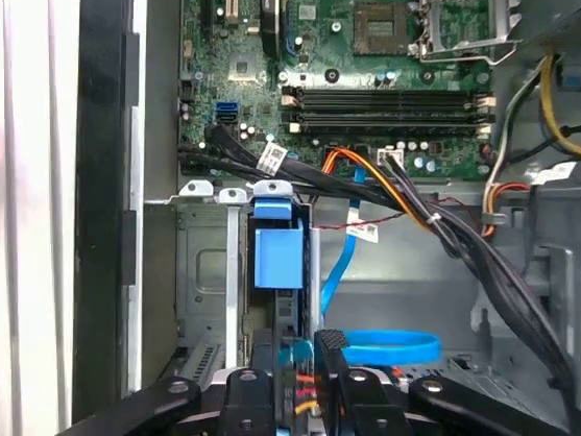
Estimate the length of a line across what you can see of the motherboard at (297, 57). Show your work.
Real size: about 23.2 cm
Edge pixels: (182, 57), (487, 57)
Size in the image = 487 - 182 = 305 px
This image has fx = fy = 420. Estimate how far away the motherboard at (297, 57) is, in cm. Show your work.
Depth = focal length * real size / size in the image = 420 * 23.2 / 305 = 31.9 cm
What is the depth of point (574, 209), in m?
0.227
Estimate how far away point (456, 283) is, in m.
0.334
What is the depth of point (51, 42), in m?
0.350
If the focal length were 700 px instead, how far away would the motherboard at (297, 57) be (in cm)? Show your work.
Depth = focal length * real size / size in the image = 700 * 23.2 / 305 = 53.2 cm
